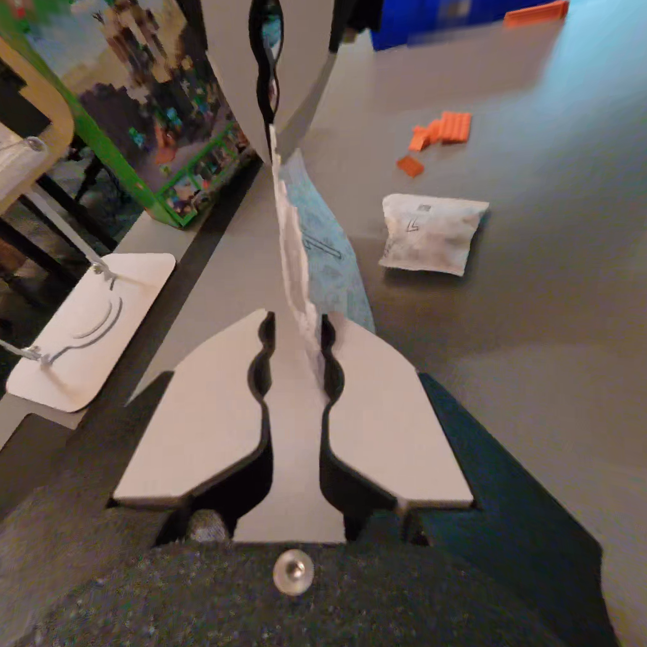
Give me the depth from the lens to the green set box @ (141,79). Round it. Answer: Maybe 38 cm.
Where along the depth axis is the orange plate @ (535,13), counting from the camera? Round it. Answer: That's 50 cm.
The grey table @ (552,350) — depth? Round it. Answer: It's roughly 25 cm from the lens.
